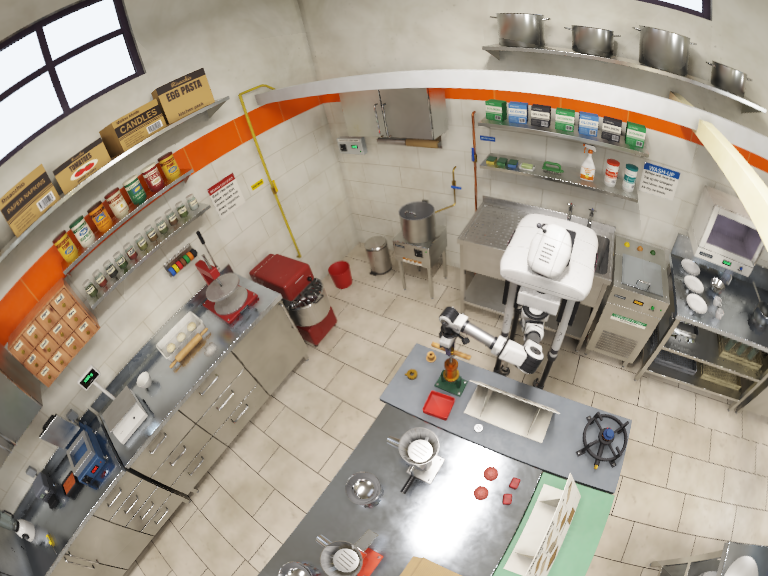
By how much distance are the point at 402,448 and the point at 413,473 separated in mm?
159

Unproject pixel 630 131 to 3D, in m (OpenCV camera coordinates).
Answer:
(1.568, -0.996, 1.527)

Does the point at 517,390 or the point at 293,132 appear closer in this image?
the point at 517,390

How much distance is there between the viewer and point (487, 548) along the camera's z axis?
1.024 metres

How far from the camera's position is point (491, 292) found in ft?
9.682

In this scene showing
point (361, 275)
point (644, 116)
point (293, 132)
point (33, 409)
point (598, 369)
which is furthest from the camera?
point (361, 275)

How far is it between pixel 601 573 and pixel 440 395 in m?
1.789

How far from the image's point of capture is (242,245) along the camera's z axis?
273.3 centimetres

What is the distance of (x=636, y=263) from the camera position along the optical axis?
77.03 inches

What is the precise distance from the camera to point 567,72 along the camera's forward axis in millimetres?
1660

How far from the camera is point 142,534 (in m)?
1.580

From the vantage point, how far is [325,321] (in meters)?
3.044

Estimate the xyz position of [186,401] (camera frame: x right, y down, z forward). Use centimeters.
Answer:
(-134.0, 77.0, 187.7)

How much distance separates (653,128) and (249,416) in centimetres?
374.7

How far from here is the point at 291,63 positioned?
247.3 cm

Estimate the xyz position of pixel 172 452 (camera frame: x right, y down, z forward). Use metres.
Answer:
(-1.508, 1.173, 1.817)

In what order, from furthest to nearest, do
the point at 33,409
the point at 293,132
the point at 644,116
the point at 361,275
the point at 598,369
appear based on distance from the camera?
the point at 361,275 → the point at 293,132 → the point at 598,369 → the point at 644,116 → the point at 33,409

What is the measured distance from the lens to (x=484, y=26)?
1.735 meters

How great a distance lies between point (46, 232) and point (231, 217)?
1.540 meters

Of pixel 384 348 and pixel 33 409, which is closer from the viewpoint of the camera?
pixel 33 409

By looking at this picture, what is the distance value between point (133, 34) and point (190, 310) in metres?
2.198

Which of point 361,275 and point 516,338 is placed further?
point 361,275

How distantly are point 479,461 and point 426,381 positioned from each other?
0.514 metres
